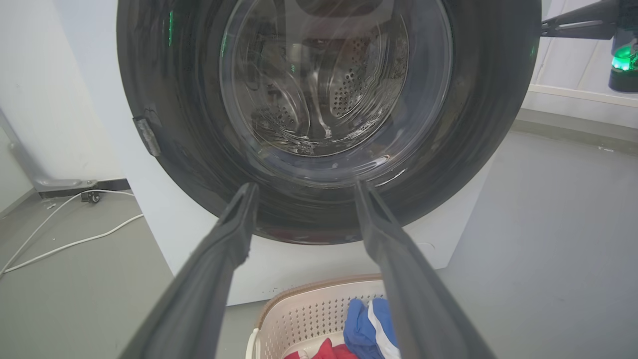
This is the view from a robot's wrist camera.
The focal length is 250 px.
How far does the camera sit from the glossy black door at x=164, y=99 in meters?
0.270
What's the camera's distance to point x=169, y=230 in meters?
0.394
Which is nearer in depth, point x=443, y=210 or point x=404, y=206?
point x=404, y=206
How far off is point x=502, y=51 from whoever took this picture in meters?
0.287
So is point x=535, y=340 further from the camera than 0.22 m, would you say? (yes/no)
yes
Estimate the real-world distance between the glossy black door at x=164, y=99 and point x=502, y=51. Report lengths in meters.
0.401
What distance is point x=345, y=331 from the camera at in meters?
0.461
